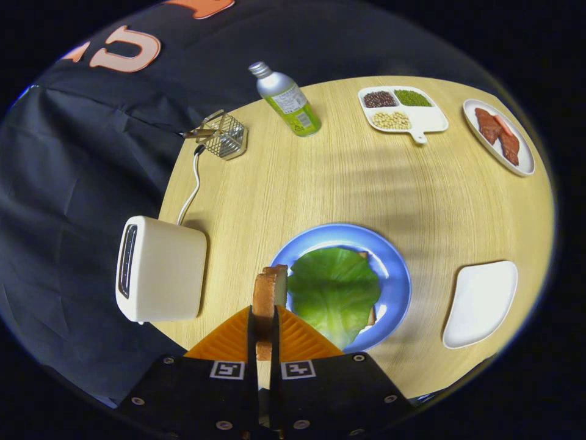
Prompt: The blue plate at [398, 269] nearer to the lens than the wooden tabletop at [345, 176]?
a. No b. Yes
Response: b

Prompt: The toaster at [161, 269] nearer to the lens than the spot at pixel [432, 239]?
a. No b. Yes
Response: a

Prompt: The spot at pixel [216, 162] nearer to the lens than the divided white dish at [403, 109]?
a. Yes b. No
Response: b

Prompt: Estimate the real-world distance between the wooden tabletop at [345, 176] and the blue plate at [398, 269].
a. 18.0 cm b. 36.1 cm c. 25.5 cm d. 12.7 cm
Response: a

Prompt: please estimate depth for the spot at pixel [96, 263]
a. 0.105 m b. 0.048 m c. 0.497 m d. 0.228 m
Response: c

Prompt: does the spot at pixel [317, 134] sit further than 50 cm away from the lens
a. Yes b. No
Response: b

